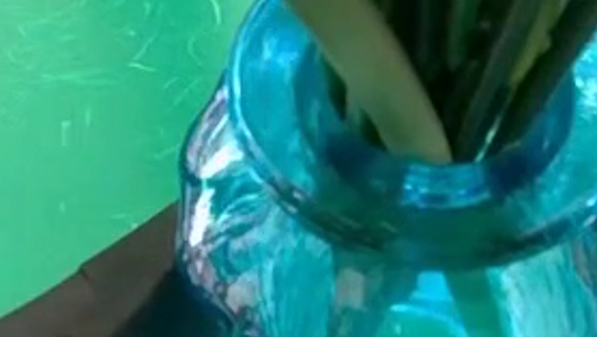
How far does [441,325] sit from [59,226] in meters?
0.213

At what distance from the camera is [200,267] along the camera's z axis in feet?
0.257

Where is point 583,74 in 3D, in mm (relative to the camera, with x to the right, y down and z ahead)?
(30, -10, 71)

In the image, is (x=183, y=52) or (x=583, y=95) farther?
(x=183, y=52)

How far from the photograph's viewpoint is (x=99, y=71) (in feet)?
0.944

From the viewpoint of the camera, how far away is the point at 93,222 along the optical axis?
10.06 inches

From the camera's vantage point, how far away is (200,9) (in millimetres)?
300

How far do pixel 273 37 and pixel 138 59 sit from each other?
0.224 m

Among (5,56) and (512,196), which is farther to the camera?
(5,56)

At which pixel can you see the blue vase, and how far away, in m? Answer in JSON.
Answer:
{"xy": [432, 252], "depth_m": 0.064}

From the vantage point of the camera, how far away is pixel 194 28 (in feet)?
0.967

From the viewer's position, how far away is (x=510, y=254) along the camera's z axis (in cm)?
6.4

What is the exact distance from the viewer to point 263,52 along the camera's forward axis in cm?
7.7

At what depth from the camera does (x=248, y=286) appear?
0.074 m

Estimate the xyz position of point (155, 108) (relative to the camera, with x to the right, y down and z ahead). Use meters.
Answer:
(-0.056, -0.024, 0.277)

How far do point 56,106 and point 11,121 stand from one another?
18mm
